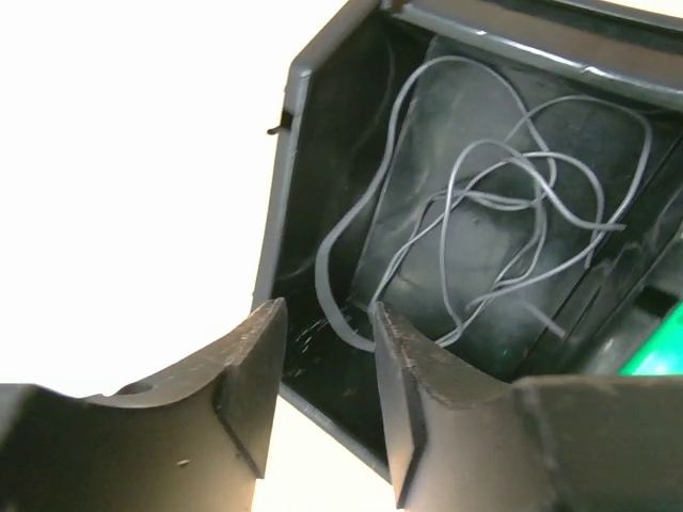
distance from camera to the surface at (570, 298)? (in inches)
Roughly 7.1 inches.
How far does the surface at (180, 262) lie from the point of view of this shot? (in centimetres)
Roughly 34.3 centimetres.
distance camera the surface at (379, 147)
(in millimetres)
Roughly 187 millimetres.
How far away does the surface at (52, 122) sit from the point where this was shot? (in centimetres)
Roughly 29.4 centimetres.
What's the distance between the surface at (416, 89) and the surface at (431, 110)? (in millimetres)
Roughly 12 millimetres.
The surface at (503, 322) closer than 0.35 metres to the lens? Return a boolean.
True
